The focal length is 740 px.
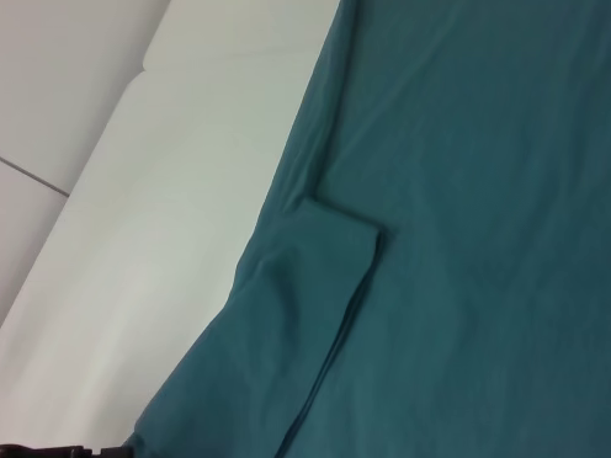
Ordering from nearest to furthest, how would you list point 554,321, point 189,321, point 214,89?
1. point 554,321
2. point 189,321
3. point 214,89

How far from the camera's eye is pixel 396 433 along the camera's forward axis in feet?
1.218

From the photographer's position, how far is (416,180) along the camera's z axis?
442 millimetres

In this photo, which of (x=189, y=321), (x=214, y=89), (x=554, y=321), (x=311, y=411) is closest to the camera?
(x=554, y=321)

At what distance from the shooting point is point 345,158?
1.641 ft

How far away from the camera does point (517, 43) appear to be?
0.436 m

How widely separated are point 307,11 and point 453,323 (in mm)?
355

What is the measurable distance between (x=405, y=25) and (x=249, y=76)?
0.582 feet

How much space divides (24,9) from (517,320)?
63.8cm

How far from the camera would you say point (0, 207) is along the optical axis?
780 millimetres

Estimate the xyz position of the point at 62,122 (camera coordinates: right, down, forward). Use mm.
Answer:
(-262, -115, 811)

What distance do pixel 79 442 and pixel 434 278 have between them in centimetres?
32.9

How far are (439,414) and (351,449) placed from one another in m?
0.054

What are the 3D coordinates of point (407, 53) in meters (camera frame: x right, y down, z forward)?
(0.069, -0.119, 0.507)

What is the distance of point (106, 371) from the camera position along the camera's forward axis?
594 millimetres

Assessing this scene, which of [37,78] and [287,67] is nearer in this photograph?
[287,67]

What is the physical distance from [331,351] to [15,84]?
52.0cm

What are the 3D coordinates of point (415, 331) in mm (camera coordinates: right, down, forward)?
(58, 54, 391)

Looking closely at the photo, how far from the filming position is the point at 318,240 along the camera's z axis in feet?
1.568

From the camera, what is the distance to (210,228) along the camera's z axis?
58.3 centimetres

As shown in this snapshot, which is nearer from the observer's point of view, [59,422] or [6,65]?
[59,422]

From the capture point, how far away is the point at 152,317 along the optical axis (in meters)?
0.585

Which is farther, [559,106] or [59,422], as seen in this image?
[59,422]
